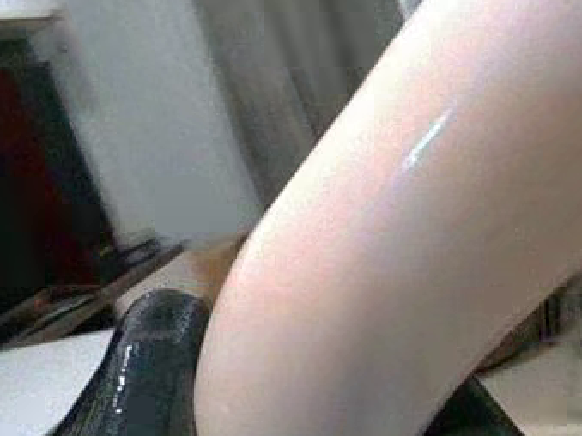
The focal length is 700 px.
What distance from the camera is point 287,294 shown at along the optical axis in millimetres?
61

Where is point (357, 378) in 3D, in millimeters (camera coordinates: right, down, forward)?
(6, 14, 60)

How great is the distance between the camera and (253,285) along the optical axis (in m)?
0.064

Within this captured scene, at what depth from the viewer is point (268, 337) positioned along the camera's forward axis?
0.062 m

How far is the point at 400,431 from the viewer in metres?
0.061

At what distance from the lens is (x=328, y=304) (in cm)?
6.0

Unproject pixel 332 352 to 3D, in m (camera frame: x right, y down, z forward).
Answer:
(0.003, 0.011, 0.060)

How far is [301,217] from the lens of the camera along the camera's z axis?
2.48 inches

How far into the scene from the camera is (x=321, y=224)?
0.201ft

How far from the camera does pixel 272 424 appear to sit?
6.1 centimetres

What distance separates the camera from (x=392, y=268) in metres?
0.059
